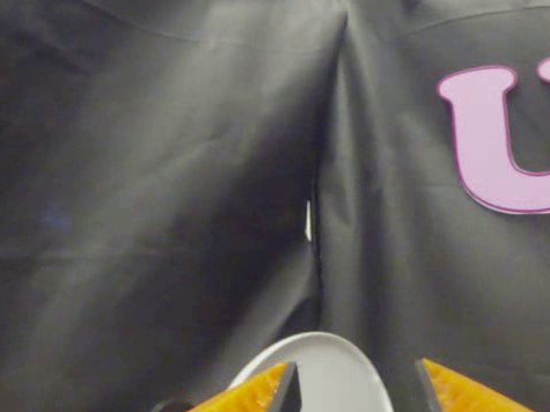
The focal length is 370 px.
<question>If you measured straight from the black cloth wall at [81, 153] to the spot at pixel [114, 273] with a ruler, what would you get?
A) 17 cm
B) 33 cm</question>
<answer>A</answer>
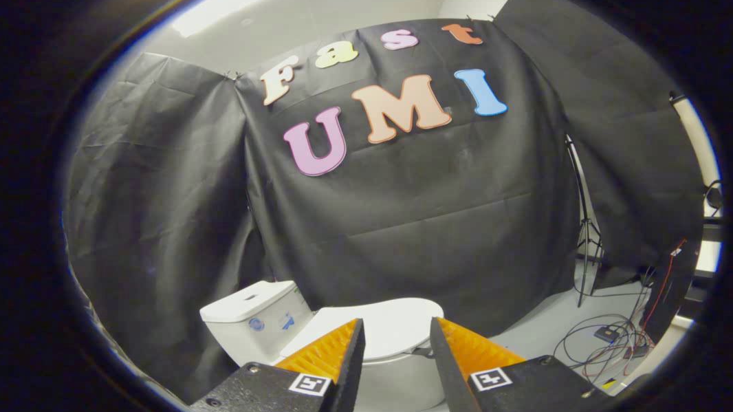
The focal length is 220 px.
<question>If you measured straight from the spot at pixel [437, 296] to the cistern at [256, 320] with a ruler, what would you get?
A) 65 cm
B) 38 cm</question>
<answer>A</answer>
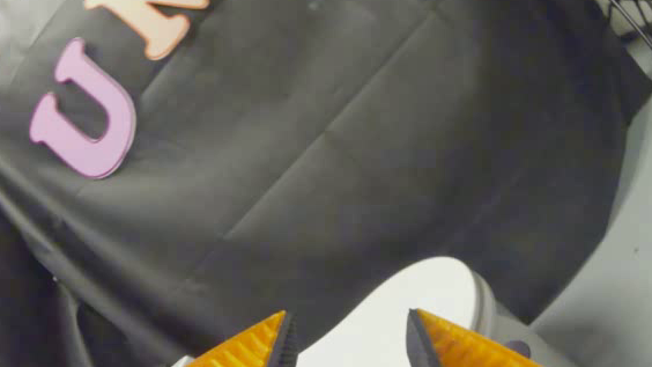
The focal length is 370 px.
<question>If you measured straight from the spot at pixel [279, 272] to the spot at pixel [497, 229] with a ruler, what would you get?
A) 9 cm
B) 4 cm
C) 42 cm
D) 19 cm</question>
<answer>C</answer>
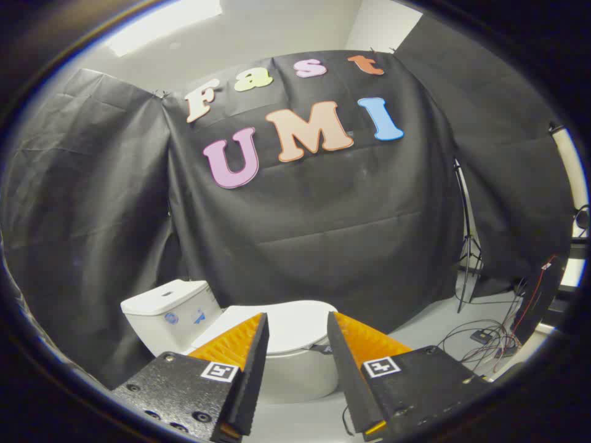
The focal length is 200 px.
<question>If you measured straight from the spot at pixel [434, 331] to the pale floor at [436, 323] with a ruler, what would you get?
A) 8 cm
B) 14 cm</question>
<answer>A</answer>
